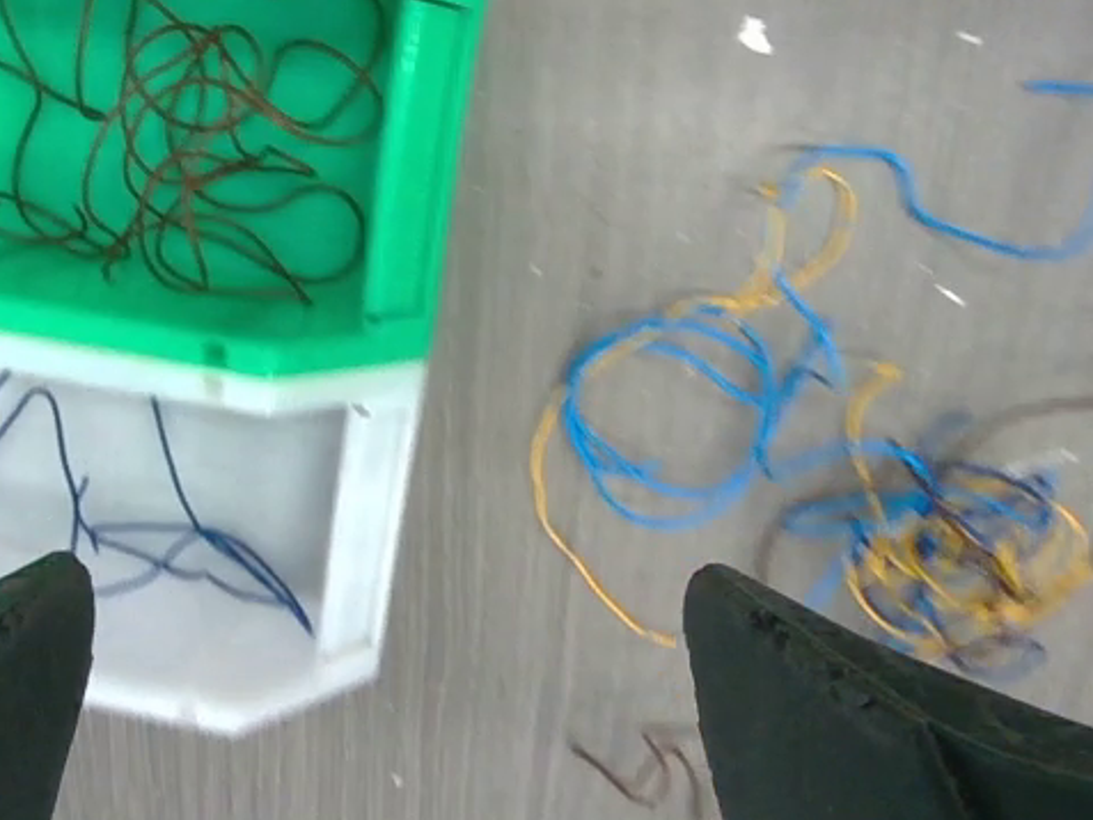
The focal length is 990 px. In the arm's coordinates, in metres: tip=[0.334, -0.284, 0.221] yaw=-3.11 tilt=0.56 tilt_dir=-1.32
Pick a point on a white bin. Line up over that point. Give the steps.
White bin: at (289, 447)
Where the gripper would land: (474, 315)
Offset right in the picture ≈ -0.067 m
Offset up in the picture ≈ -0.051 m
Picture right, in the arm's axes = (cos(yaw), sin(yaw)) = (cos(-3.11), sin(-3.11)) = (-1.000, -0.032)
Picture up, in the arm's axes = (-sin(yaw), cos(yaw)) = (0.032, -1.000)
Move = offset right * picture right + offset up * picture up = -0.067 * (-1.000, -0.032) + (-0.051) * (0.032, -1.000) = (0.065, 0.053) m
New position = tip + move = (0.334, -0.284) + (0.065, 0.053) = (0.399, -0.231) m
Distance to move = sqrt(0.065^2 + 0.053^2) = 0.084 m
Lined up before moving (within 0.02 m)? 0.084 >= 0.02, so no
